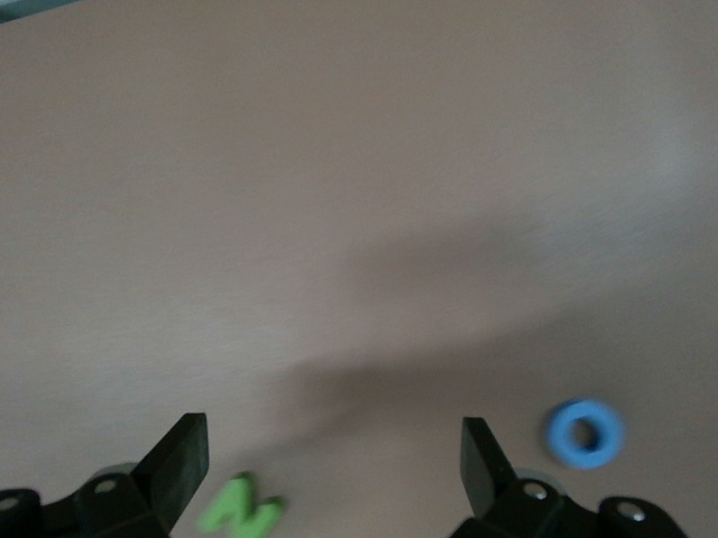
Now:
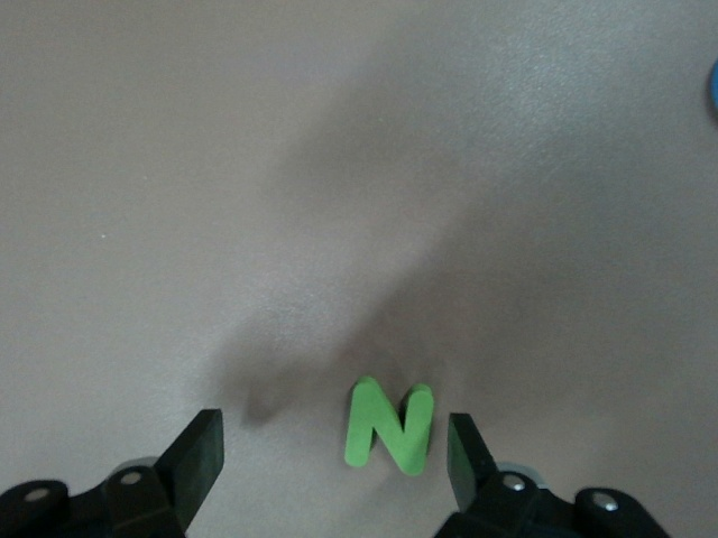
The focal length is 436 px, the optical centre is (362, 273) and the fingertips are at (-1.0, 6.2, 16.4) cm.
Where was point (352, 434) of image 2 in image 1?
[210, 509]
